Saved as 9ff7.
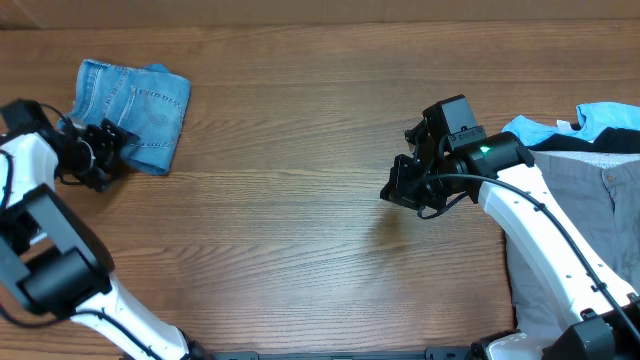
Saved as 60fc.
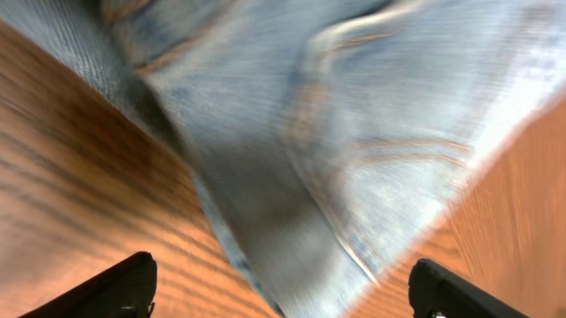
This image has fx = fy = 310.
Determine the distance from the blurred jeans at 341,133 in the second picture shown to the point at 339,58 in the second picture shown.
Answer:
Approximately 3.9 centimeters.
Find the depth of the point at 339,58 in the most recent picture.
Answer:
Approximately 15.2 centimeters.
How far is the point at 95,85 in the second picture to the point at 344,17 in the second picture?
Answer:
Approximately 11.1 centimeters.
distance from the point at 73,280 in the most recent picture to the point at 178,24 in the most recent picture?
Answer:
Approximately 10.9 centimeters.
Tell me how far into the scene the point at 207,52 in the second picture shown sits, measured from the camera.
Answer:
Approximately 11.9 centimeters.
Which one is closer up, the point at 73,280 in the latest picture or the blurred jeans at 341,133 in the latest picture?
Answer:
The point at 73,280 in the latest picture.
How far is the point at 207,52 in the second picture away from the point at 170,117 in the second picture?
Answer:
Approximately 2.9 centimeters.
